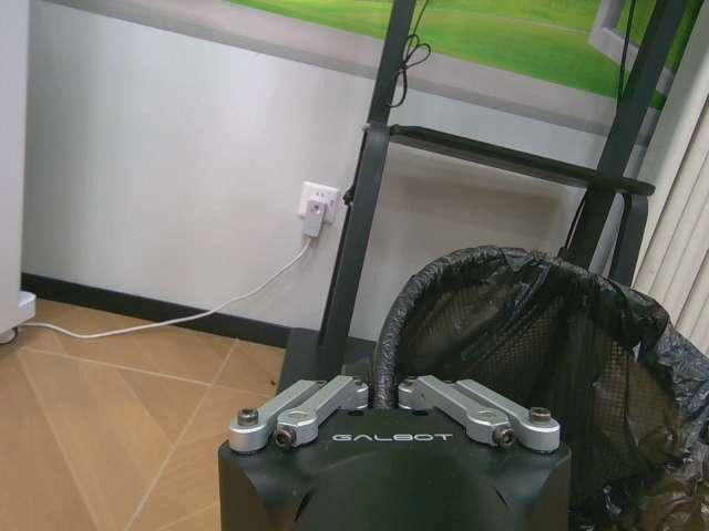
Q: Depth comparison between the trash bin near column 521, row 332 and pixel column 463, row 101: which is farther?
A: pixel column 463, row 101
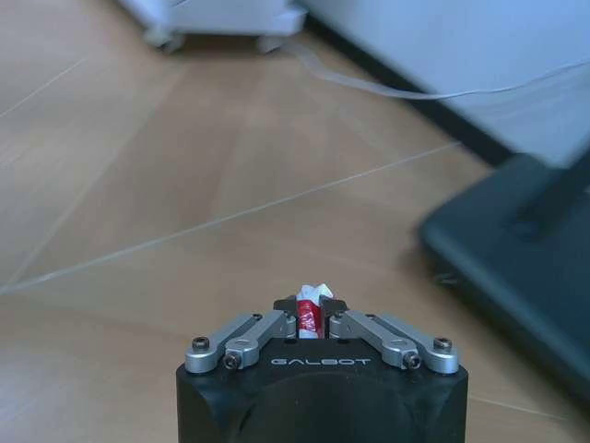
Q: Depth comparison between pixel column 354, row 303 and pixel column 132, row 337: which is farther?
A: pixel column 354, row 303
